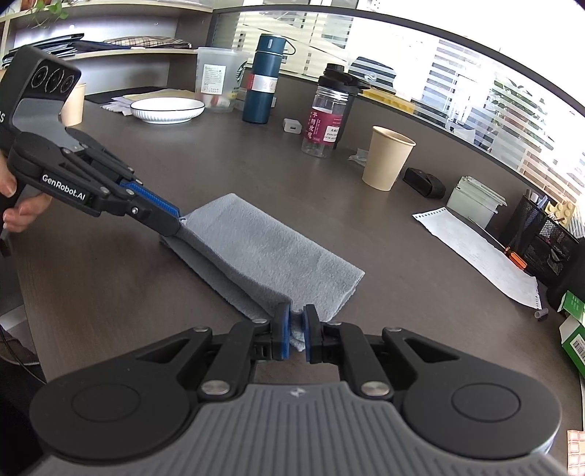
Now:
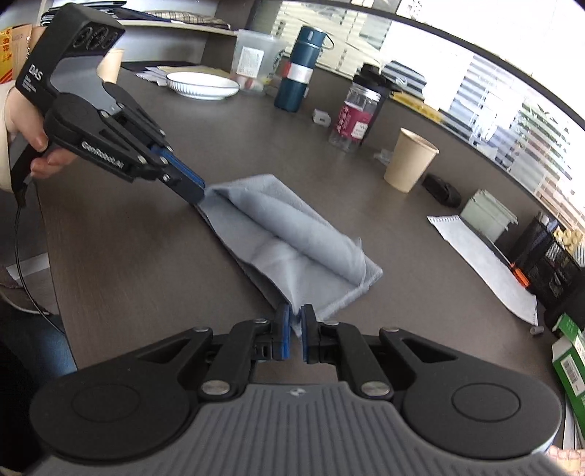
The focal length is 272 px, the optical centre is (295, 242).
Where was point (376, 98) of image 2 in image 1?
[344, 98]
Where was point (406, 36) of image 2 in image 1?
[370, 30]
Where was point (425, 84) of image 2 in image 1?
[394, 77]
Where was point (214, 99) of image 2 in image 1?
[181, 122]
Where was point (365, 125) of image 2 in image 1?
[336, 128]
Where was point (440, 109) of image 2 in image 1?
[412, 99]
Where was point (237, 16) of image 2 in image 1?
[197, 34]
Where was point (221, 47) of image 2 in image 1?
[185, 67]
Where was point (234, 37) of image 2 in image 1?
[195, 56]
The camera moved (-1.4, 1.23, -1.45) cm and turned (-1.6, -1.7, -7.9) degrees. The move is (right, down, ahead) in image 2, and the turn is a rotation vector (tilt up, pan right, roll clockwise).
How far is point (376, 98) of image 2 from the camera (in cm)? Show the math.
Same point in image 1: (344, 98)
Lens distortion: too large to triangulate
Depth by eye ~ 43.4 cm
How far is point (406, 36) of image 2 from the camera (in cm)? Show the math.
Same point in image 1: (370, 30)
Lens distortion: too large to triangulate
Depth by eye ~ 46.4 cm
